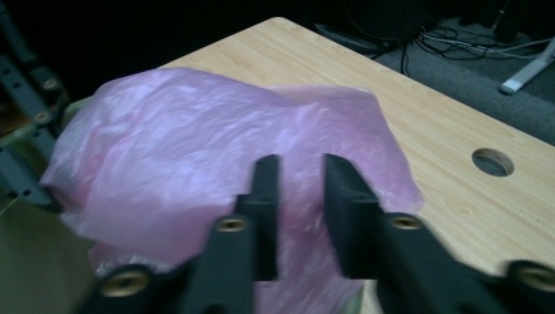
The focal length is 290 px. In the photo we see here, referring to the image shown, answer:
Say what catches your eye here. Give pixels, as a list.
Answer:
- bag (196,143)

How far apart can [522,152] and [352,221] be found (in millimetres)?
446

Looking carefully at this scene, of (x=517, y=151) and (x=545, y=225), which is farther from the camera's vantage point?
(x=517, y=151)

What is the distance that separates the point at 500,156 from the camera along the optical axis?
0.385 metres

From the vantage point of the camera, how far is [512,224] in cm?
32.2

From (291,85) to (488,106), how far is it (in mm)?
1325

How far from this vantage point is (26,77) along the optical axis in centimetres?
17.0

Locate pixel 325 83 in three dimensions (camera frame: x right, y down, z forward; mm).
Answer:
(87, -132, 510)

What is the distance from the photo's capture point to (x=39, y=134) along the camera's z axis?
0.521 feet

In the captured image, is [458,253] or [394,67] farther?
[394,67]

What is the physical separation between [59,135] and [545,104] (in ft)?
6.129

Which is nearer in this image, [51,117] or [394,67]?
[51,117]

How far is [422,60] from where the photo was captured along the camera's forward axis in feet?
5.399

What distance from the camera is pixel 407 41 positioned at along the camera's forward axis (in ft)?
5.601

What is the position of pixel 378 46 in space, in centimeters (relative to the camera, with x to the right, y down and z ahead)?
(60.5, -65.5, 168.2)

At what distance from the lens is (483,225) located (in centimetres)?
32.3

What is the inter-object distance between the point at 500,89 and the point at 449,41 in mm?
496

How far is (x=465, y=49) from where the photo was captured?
170.2 cm
